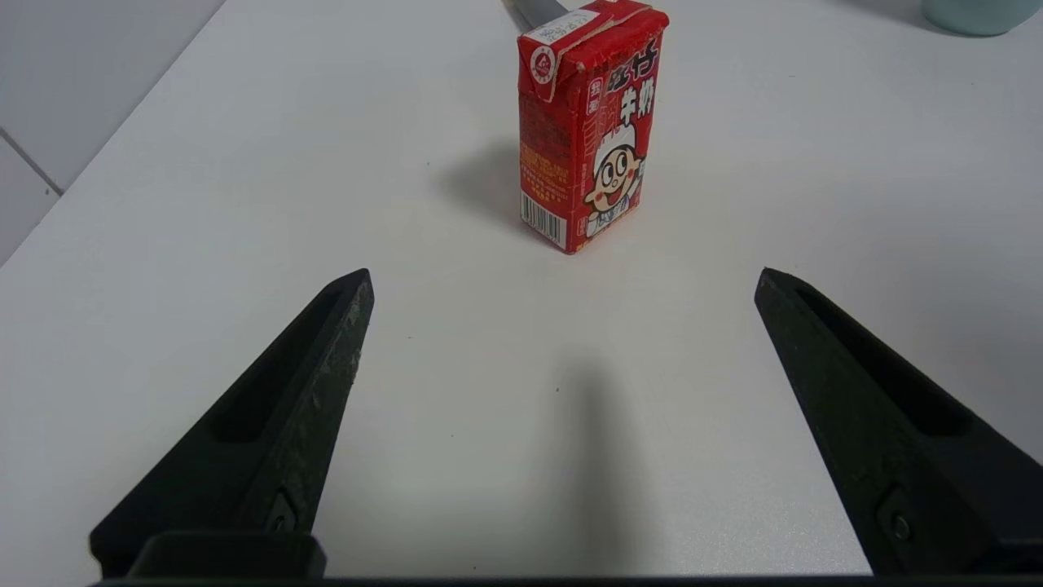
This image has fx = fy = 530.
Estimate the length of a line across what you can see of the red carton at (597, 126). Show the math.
Physical span ≈ 6.4 cm
Edges: (518, 113), (650, 135)
Span in the image = √((650 - 518)² + (135 - 113)²) = 134 px
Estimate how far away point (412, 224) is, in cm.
29.0
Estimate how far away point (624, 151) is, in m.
0.245
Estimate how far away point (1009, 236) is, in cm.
26.5
